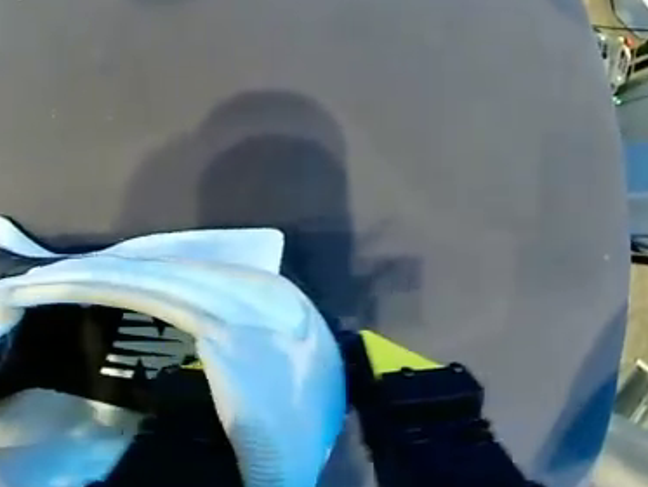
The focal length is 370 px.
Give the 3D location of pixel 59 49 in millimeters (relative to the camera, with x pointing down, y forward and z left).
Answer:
(-100, 141, 145)

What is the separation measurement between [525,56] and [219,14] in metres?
0.181

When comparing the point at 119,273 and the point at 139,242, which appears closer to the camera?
the point at 119,273

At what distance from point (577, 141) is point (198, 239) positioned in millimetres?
230

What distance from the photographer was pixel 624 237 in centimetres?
20.5

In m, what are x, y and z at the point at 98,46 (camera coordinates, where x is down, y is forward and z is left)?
(-0.099, 0.145, 0.119)

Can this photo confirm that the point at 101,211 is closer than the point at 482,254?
Yes

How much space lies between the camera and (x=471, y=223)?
183mm

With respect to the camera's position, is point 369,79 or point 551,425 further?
point 551,425

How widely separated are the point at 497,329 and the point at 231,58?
20.4cm

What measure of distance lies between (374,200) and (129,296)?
0.122m

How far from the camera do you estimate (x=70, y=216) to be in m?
0.153

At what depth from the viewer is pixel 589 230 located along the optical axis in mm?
198

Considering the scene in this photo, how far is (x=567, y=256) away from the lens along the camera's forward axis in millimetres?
196

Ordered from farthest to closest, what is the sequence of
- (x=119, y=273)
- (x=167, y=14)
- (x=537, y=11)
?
(x=537, y=11) > (x=167, y=14) > (x=119, y=273)

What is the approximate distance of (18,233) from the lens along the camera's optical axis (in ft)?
0.472

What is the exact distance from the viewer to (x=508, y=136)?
182 millimetres

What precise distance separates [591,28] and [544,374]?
253 mm

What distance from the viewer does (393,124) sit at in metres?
0.172

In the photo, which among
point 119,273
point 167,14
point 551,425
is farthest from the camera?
point 551,425

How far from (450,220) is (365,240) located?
47 mm

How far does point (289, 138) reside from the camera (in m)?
0.165

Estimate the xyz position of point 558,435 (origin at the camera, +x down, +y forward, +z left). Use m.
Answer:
(0.157, 0.215, -0.180)
